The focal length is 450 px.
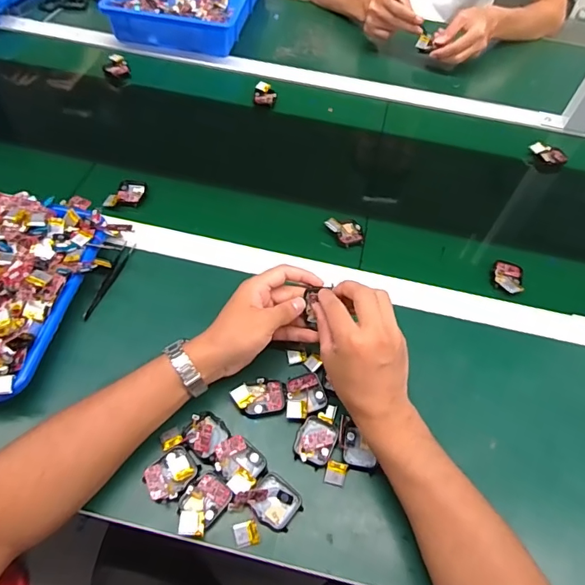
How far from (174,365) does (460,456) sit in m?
0.307

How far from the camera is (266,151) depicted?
122.1 centimetres

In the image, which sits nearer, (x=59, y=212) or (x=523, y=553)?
(x=523, y=553)

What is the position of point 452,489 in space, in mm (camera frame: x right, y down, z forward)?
(133, 164, 373)

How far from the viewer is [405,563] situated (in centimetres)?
39.5

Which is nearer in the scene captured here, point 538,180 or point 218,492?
point 218,492

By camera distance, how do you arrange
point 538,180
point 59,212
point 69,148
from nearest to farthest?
point 59,212 → point 538,180 → point 69,148

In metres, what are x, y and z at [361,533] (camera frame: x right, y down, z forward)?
(0.063, 0.220, 0.409)

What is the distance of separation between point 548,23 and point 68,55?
1.054 metres

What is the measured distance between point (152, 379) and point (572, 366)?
1.485ft

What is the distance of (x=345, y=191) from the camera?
1.276 metres

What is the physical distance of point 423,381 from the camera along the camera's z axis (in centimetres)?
51.6

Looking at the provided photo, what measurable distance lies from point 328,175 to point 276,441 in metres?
0.951

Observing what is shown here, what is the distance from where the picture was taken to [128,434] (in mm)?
399

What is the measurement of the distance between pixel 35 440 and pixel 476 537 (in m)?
0.365

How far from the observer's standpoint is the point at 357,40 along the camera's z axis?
0.928 meters

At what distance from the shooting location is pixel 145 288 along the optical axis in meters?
0.558

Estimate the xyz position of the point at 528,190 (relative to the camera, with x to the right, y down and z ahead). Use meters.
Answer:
(0.473, -0.205, 0.896)

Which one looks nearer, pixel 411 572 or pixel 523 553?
pixel 523 553

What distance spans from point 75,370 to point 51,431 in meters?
0.129

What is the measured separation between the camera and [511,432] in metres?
0.467

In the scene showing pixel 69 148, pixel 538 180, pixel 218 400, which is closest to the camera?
pixel 218 400

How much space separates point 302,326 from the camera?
18.81 inches
